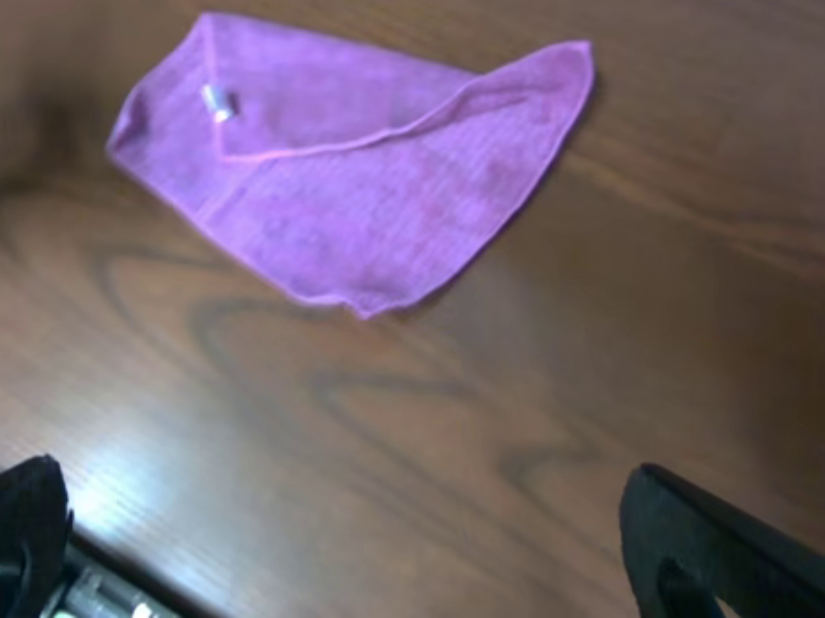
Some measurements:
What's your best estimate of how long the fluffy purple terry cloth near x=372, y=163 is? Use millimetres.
Somewhere around 331 mm.
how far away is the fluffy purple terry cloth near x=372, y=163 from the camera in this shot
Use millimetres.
About 436 mm.
